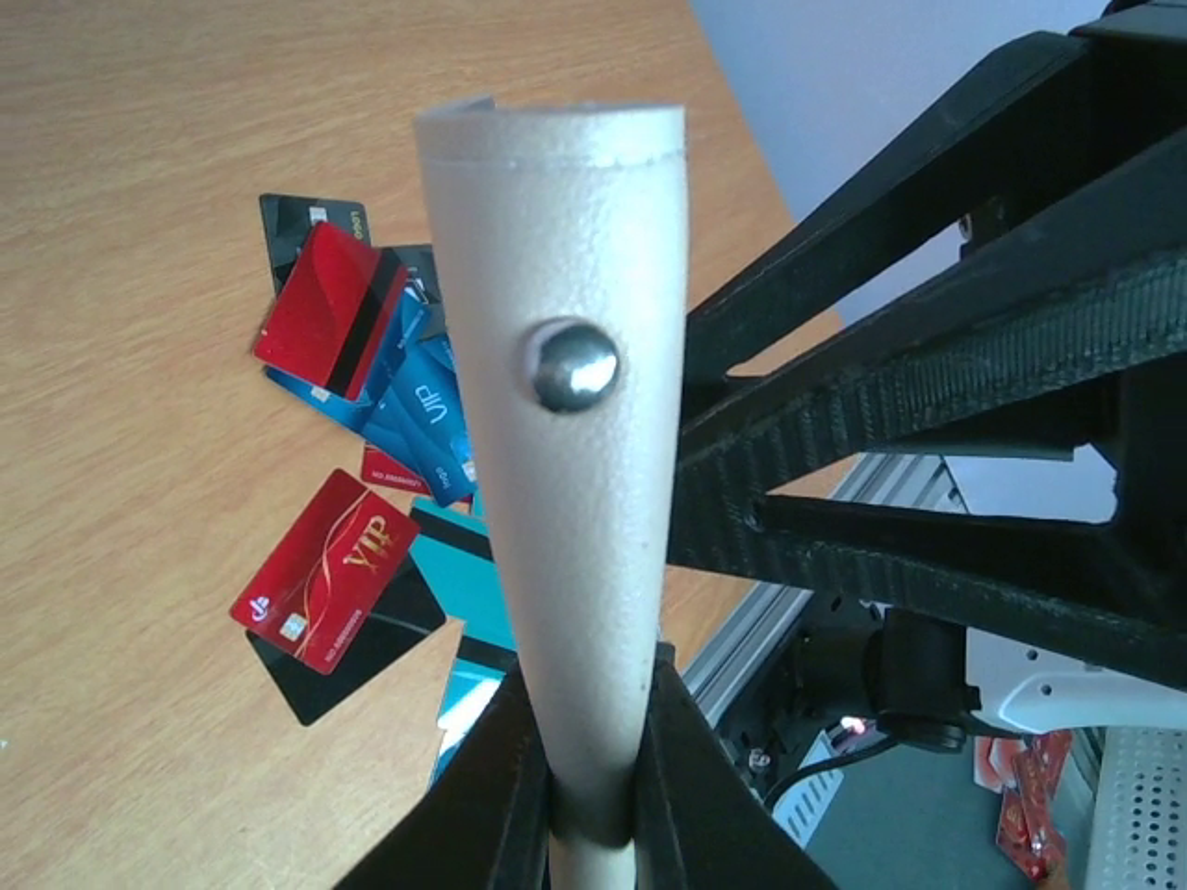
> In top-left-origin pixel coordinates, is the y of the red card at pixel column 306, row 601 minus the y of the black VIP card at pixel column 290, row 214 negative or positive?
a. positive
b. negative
a
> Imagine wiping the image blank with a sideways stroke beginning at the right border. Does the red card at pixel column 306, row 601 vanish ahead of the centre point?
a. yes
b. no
b
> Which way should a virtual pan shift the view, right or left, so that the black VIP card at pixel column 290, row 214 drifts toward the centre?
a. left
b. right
a
